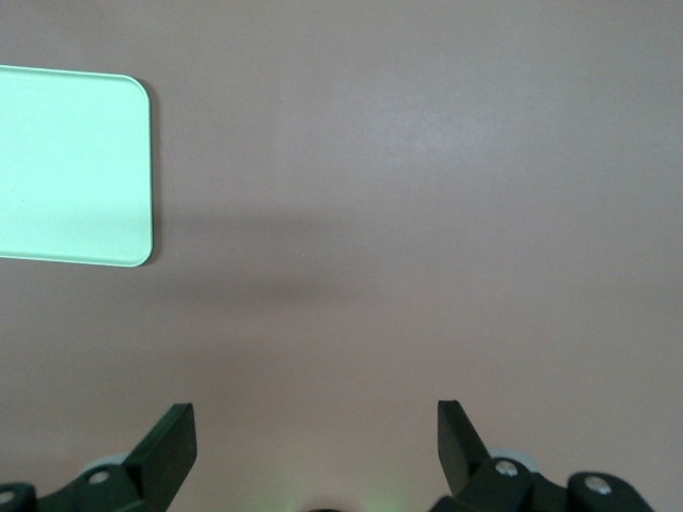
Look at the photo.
3D dist the spot at (578, 105) to the spot at (421, 146): 21.8 cm
3D dist the spot at (300, 370) to the spot at (587, 301): 44.8 cm
3D dist the spot at (575, 132) to the spot at (342, 36): 34.2 cm
